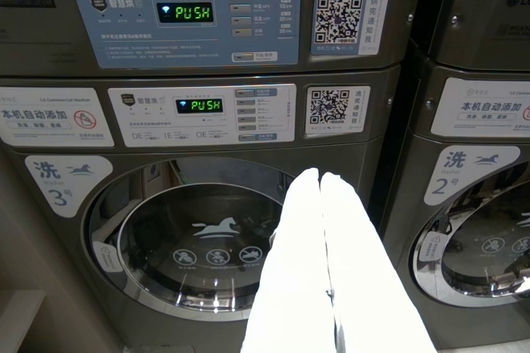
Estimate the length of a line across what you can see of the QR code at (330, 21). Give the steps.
Real size ~ 6.0 cm
Edge pixels: (315, 21), (359, 21)
Size in pixels = 359 - 315 = 44 px
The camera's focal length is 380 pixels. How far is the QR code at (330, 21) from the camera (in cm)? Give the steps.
Depth = focal length * real size / size in pixels = 380 * 6.0 / 44 = 51.8 cm
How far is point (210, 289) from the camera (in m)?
0.94
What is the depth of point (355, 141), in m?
0.66
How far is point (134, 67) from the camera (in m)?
0.53
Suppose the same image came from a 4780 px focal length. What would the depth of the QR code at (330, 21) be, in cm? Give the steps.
Depth = focal length * real size / size in pixels = 4780 * 6.0 / 44 = 651.8 cm
